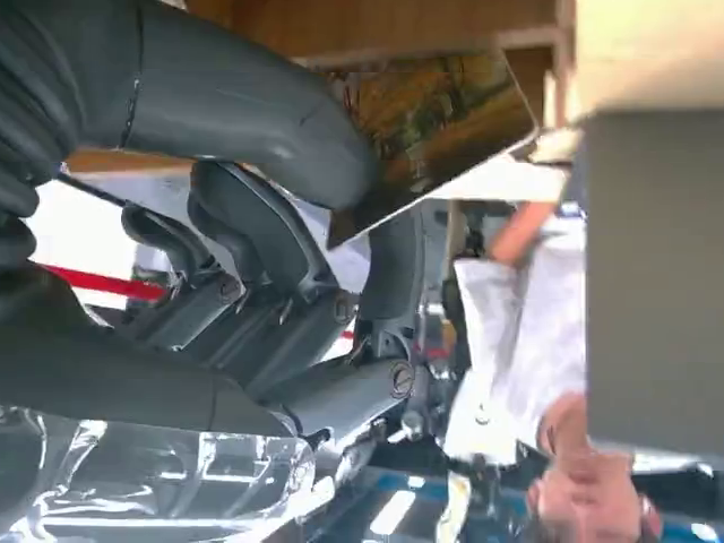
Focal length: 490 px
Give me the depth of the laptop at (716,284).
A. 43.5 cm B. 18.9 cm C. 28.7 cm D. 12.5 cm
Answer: C. 28.7 cm
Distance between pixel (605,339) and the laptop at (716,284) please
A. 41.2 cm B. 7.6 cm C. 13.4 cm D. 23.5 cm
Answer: B. 7.6 cm
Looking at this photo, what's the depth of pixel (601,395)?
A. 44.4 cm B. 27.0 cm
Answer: B. 27.0 cm
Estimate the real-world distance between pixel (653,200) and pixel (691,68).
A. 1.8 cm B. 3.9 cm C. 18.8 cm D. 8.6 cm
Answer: D. 8.6 cm
